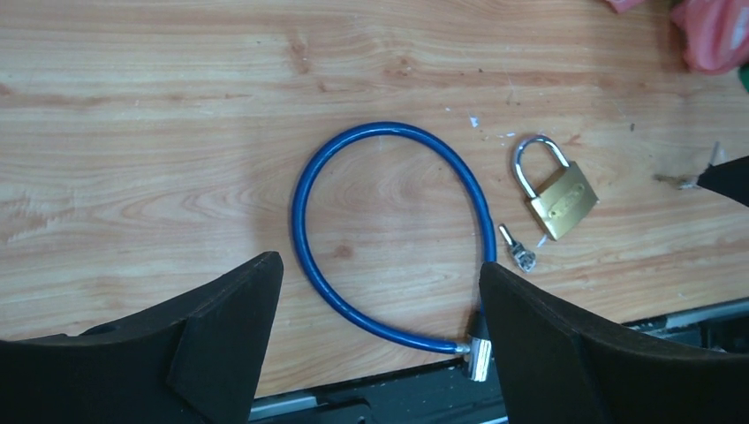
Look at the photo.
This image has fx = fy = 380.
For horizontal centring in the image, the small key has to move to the left.
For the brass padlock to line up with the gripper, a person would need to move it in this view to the left.
